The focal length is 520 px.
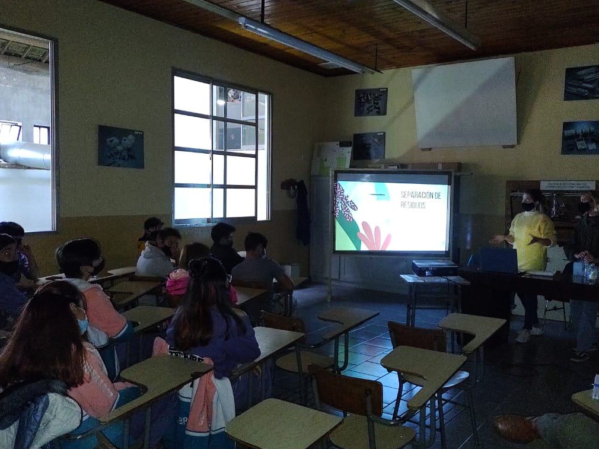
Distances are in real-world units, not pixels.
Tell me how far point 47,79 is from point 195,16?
1672 millimetres

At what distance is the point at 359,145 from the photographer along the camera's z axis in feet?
26.0

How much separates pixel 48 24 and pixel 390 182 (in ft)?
13.9

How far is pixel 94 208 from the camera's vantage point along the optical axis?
17.2 feet

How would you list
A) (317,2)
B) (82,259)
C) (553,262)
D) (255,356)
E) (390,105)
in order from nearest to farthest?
(255,356), (82,259), (317,2), (553,262), (390,105)

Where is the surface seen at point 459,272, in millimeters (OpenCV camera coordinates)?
(1513, 453, 4881)

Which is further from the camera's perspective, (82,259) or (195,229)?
(195,229)

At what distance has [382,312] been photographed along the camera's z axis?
6.28 m

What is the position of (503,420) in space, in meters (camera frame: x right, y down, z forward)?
(0.83, 0.80, 2.12)

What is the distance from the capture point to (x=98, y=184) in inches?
209

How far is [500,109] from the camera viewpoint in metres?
6.52

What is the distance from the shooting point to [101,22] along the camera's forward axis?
5.24 m

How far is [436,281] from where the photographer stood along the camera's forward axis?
5074mm

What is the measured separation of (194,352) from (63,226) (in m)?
3.14

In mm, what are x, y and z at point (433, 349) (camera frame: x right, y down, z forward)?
(732, 678, 2824)

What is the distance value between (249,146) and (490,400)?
477 centimetres

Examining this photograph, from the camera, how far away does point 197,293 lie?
8.00 ft

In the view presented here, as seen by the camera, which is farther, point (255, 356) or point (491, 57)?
point (491, 57)

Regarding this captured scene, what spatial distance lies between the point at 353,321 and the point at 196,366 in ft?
4.05

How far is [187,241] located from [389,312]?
2556 millimetres

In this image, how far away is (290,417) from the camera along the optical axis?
1.85 m

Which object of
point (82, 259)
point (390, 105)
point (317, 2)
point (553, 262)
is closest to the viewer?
point (82, 259)

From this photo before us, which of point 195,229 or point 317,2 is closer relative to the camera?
point 317,2
